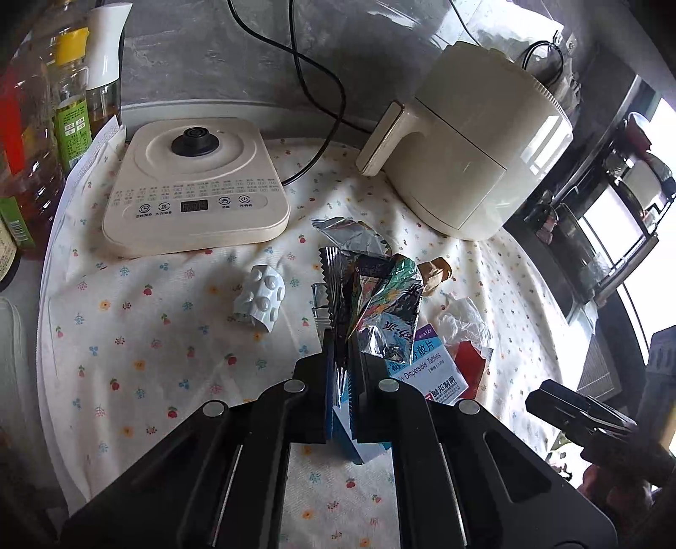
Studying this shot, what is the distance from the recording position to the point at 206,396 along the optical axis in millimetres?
136

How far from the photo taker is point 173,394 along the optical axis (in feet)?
0.416

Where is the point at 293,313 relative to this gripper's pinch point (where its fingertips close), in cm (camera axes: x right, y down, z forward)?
(-3.4, -0.2, 6.5)

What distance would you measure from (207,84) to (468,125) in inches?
13.24

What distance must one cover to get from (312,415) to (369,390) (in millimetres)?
20

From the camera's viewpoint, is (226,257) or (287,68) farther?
(287,68)

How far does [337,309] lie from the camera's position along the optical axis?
0.389 ft

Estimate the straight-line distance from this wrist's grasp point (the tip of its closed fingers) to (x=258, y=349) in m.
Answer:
0.069

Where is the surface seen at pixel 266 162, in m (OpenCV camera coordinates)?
(-0.076, -0.116, 0.257)

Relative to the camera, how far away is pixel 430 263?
23.1cm

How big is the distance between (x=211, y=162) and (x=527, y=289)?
489mm

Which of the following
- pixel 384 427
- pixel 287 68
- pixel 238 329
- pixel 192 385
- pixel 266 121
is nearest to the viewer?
pixel 384 427

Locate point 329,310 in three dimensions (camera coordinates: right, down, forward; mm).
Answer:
(-4, 19, 122)

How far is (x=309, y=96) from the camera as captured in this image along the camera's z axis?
1.040 feet

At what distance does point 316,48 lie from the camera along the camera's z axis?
0.869 ft

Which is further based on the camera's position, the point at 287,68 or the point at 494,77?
the point at 287,68

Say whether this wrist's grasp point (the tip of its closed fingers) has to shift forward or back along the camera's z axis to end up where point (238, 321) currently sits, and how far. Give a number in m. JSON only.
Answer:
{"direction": "forward", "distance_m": 0.044}

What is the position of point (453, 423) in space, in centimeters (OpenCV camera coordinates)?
(3.6, 4.7, 6.4)

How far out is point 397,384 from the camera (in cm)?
7.8

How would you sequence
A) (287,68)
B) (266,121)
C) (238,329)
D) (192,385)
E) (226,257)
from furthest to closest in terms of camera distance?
(266,121) > (287,68) > (226,257) > (238,329) > (192,385)

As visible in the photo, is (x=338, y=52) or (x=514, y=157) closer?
(x=514, y=157)

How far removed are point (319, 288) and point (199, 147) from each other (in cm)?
22.2

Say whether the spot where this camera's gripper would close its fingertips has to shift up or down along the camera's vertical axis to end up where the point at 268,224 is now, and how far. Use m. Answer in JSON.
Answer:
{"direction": "up", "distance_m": 0.072}

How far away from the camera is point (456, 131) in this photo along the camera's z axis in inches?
9.89

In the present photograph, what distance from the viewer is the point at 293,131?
0.357 m

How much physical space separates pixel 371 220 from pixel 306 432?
263 millimetres

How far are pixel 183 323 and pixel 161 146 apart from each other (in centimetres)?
20.5
